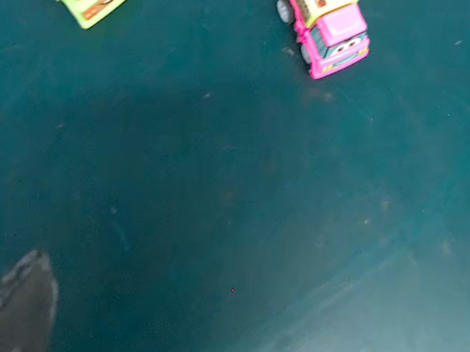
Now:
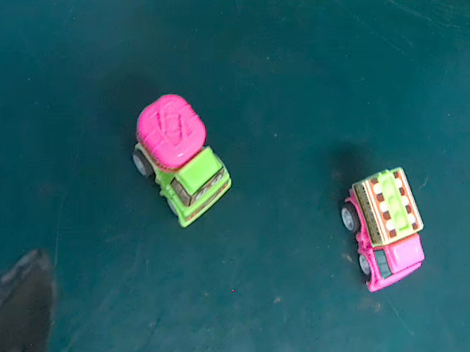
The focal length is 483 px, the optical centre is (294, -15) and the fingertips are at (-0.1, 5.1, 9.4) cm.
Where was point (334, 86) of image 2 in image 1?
out of view
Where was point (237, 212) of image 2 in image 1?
[153, 16]
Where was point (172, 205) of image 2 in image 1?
[67, 5]
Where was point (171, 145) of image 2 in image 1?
out of view
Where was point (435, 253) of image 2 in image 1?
[392, 38]
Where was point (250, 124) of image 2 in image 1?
out of view
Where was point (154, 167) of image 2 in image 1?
out of view
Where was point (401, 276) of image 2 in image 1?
[350, 61]
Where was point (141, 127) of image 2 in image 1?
out of view
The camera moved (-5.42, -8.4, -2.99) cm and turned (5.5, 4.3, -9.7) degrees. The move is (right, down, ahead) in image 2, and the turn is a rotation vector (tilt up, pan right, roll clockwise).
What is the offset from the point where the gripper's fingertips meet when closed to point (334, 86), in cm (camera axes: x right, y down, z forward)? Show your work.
Match in image 1: out of view, so can't triangulate
Estimated depth: about 29.2 cm
Right of the camera: about 2.4 cm
Down from the camera: about 5.7 cm
From the fingertips = (right, down, depth) - fingertips = (2.4, 5.7, 29.2) - (-0.1, 5.1, 9.4) = (2.5, 0.6, 19.8) cm
Between the fingers? no
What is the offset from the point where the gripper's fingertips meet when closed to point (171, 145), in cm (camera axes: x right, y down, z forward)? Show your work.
Match in image 1: out of view, so can't triangulate
Estimated depth: about 21.1 cm
Right of the camera: about -5.4 cm
Down from the camera: about 6.5 cm
From the fingertips = (right, down, depth) - fingertips = (-5.4, 6.5, 21.1) - (-0.1, 5.1, 9.4) = (-5.3, 1.4, 11.7) cm
Between the fingers? no
